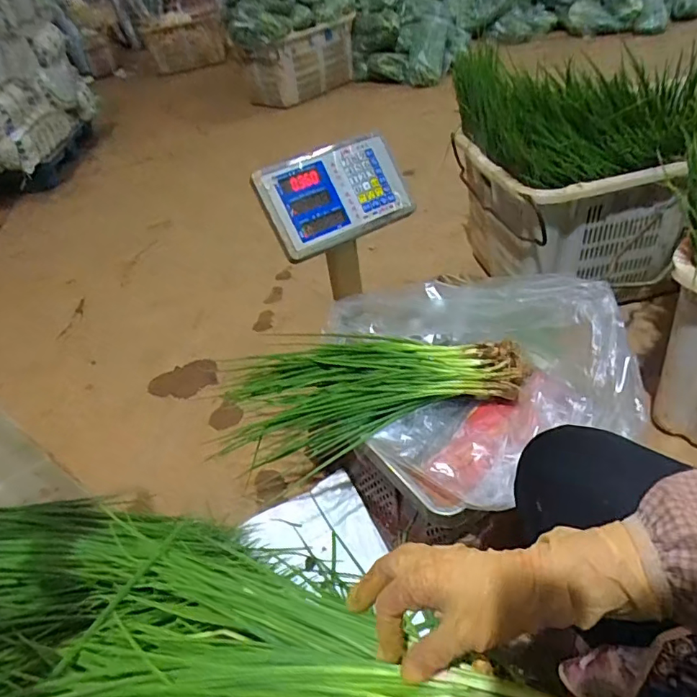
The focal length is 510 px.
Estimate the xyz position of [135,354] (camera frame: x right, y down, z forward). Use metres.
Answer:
(-0.567, 0.016, 1.361)

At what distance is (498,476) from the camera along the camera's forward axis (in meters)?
0.645

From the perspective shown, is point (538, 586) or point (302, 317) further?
point (302, 317)

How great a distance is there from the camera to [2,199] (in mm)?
2360

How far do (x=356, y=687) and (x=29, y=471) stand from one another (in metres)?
0.554

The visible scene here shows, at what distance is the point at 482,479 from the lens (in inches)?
25.52

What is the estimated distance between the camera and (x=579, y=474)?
1.427 ft

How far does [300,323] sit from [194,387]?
35.1cm

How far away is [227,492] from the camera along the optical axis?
997 millimetres

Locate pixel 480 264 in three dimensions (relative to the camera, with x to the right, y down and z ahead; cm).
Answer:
(36.2, -23.0, 139.7)

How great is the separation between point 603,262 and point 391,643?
989 mm

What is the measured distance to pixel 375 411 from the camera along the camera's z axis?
749 mm

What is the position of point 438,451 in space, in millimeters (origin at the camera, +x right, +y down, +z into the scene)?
(122, 140, 693)

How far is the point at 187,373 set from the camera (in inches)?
50.89

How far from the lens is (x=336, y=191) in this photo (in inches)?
31.62

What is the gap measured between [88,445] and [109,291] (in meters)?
0.643

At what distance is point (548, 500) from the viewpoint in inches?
17.91

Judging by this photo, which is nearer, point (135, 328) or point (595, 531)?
point (595, 531)

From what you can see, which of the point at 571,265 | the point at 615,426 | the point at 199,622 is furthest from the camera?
the point at 571,265

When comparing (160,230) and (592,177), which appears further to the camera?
(160,230)

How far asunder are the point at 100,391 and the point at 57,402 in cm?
11.1

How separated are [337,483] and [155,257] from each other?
1245 mm

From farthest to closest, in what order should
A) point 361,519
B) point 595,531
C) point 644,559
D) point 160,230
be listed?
point 160,230, point 361,519, point 595,531, point 644,559
